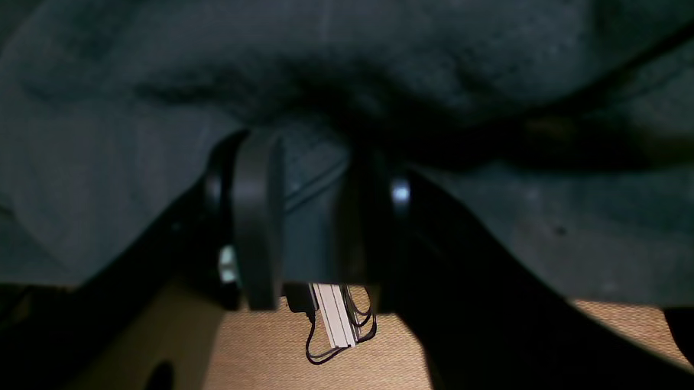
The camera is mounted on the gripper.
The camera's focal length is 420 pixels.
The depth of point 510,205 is 0.10 metres.
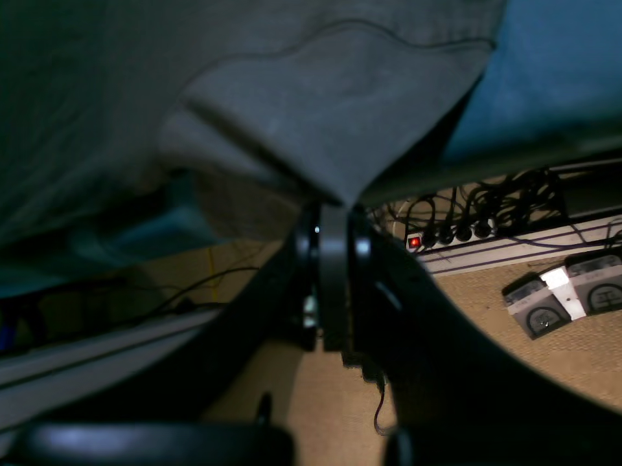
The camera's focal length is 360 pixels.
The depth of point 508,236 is 0.74 metres.
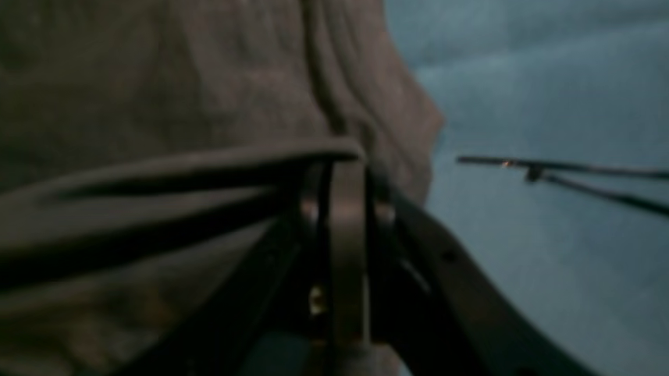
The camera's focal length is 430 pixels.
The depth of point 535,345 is 0.06 metres.
